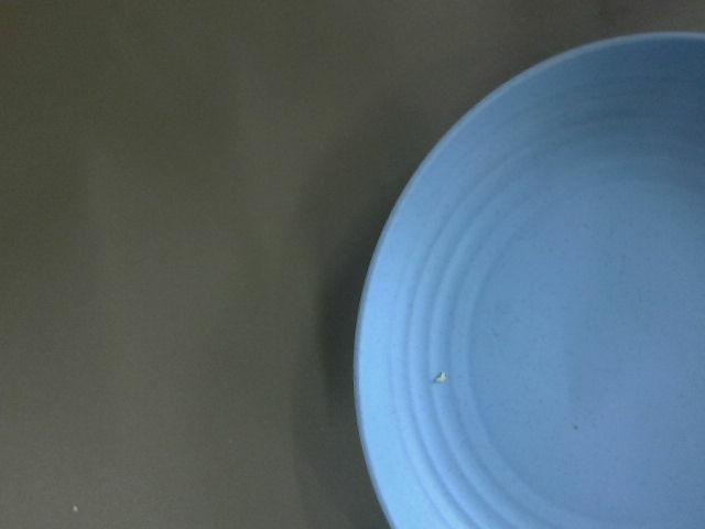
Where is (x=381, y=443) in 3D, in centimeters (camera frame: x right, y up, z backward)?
(1.0, -6.2, -18.0)

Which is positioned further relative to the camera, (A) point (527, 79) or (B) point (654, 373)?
(B) point (654, 373)

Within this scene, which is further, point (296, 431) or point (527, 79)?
point (296, 431)

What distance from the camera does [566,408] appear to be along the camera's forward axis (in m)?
0.198

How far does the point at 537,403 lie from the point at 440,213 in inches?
3.28

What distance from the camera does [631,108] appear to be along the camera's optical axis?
0.193 metres

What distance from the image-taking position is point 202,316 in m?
0.195

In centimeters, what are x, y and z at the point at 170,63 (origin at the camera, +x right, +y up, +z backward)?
(-7.0, 7.8, -19.5)

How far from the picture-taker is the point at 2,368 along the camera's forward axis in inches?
7.54

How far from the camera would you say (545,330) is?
198mm

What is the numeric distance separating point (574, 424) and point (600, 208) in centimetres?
8.4

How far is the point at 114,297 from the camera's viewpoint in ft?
0.635

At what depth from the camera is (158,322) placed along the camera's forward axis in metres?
0.194

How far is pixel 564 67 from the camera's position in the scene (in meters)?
0.178

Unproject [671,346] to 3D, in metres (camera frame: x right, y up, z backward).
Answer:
(0.125, -0.031, -0.200)

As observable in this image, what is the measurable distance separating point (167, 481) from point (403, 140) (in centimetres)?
15.8

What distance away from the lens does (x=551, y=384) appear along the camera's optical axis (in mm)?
198

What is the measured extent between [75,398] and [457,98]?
18.6 cm

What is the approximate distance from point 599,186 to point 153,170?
0.563ft

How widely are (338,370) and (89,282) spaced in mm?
100
